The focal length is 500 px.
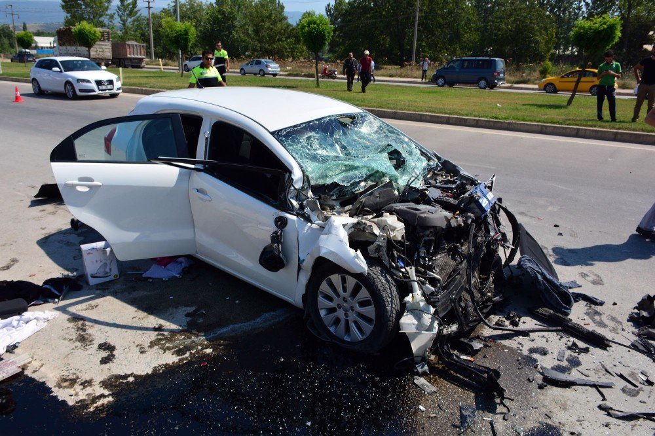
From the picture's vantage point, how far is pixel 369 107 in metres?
16.1

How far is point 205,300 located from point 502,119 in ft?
38.6

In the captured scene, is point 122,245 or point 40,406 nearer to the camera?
point 40,406

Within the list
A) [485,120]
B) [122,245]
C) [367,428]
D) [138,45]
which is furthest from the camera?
[138,45]

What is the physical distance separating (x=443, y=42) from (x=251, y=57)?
87.5 ft

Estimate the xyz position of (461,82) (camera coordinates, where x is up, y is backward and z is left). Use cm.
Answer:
(831, -3081, -823)

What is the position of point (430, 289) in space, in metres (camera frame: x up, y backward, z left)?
(-0.47, -3.30, -0.67)

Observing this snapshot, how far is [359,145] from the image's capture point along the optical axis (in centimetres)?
460

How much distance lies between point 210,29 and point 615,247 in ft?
244

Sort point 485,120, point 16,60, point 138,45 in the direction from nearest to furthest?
point 485,120 → point 138,45 → point 16,60

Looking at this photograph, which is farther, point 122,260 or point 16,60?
point 16,60

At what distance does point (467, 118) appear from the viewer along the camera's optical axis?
14.0 m

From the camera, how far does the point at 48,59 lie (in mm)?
20562

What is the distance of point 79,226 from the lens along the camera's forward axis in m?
5.93

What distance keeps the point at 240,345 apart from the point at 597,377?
8.21 feet

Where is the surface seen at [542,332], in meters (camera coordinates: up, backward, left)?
(-0.89, -3.89, -1.67)

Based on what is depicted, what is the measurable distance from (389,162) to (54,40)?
53575mm

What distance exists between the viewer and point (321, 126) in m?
4.50

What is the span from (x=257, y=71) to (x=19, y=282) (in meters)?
41.0

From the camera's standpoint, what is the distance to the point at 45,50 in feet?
262

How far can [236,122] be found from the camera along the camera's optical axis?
13.7 feet

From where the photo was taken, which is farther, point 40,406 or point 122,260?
point 122,260

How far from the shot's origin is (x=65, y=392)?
127 inches
